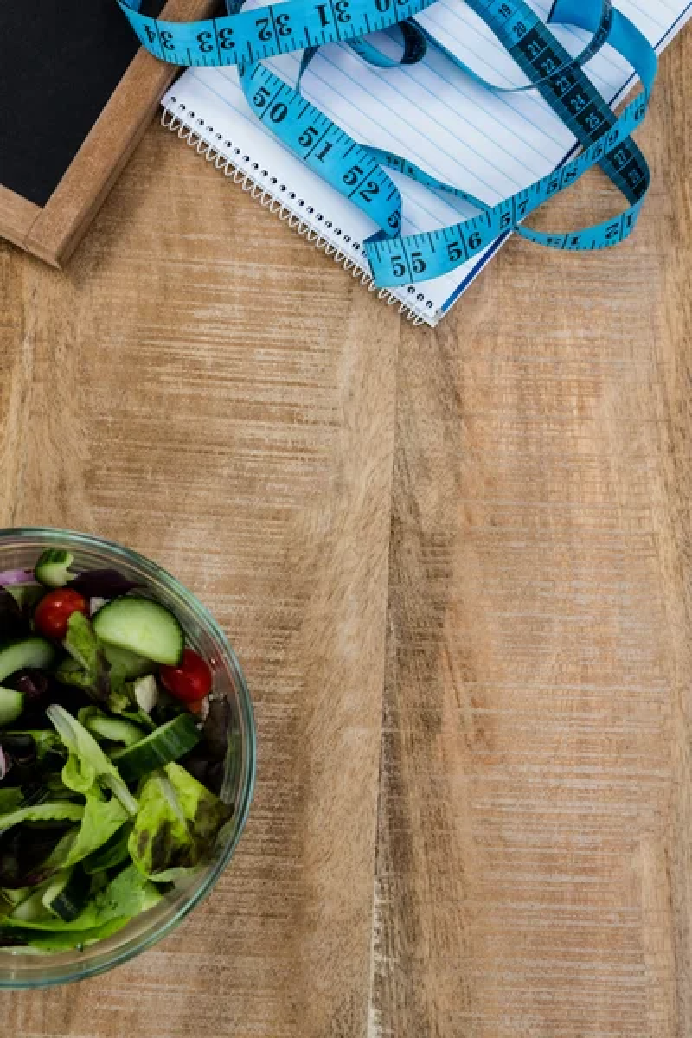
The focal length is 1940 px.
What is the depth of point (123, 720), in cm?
75.8
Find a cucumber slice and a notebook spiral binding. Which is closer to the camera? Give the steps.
Cucumber slice: pixel (140, 628), depth ~ 76.7 cm
Notebook spiral binding: pixel (279, 201), depth ~ 89.7 cm
Comparison: 76.7 < 89.7
Answer: cucumber slice
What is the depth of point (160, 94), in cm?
88.5
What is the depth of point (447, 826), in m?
0.876
